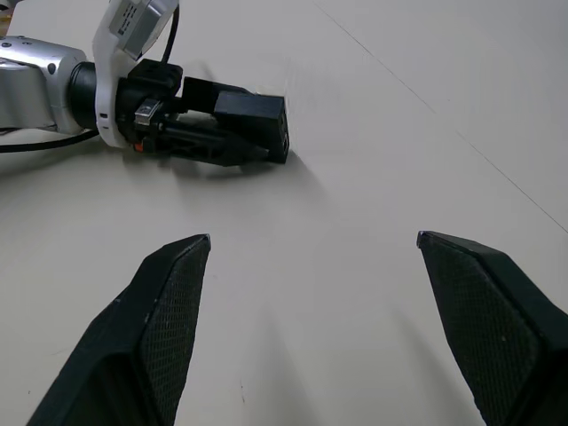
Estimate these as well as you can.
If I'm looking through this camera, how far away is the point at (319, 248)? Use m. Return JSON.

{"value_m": 0.214}

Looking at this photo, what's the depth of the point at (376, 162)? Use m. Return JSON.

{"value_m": 0.262}

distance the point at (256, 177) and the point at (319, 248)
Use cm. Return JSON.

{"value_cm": 7.3}

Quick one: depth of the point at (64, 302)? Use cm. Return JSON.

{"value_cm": 19.3}

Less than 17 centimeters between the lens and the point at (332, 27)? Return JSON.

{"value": false}

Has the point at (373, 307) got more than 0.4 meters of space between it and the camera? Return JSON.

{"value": false}

